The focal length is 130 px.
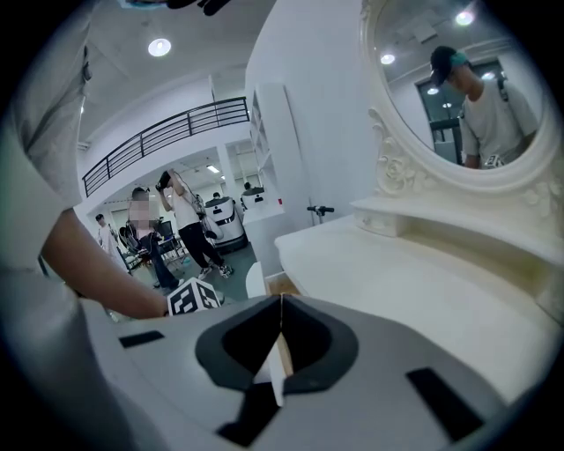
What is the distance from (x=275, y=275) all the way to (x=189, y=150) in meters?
3.713

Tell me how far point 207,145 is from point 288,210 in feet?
9.998

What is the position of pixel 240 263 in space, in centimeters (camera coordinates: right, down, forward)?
(-68.4, 58.1, 202.7)

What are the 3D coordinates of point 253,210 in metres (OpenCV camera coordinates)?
(-0.361, -0.201, 1.587)

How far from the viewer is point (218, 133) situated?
267.5 centimetres

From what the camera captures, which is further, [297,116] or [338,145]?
[297,116]

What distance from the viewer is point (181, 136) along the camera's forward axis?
7.989ft

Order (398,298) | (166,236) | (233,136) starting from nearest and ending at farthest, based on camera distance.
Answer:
(398,298) → (166,236) → (233,136)

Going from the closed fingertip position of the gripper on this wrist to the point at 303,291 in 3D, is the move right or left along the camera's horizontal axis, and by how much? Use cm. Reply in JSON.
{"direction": "right", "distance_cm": 4.9}

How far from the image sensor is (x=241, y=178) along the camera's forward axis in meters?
4.112

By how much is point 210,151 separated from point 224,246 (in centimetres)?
244.9

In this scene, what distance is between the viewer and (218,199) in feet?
8.033

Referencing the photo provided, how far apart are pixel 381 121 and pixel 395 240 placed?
38.6 cm

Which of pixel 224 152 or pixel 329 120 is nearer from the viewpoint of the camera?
pixel 329 120

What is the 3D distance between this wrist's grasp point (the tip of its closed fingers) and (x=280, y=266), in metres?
1.161

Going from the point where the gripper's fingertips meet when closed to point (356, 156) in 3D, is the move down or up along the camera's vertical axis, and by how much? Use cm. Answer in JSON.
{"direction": "up", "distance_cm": 37.1}

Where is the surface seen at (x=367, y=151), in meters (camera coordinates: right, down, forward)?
(0.342, -0.308, 0.438)

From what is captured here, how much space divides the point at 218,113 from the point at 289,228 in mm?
3705

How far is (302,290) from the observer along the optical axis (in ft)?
0.830

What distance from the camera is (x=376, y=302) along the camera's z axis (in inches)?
6.75

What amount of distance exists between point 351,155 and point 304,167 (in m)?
0.544

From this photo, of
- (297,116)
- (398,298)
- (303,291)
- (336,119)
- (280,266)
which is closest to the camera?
(398,298)

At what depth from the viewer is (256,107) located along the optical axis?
3.281 ft

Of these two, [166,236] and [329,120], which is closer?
[329,120]

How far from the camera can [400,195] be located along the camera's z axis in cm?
34.8

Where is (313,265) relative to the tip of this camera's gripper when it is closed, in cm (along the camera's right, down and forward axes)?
(8.2, 4.2, 21.3)

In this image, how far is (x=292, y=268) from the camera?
1.069ft
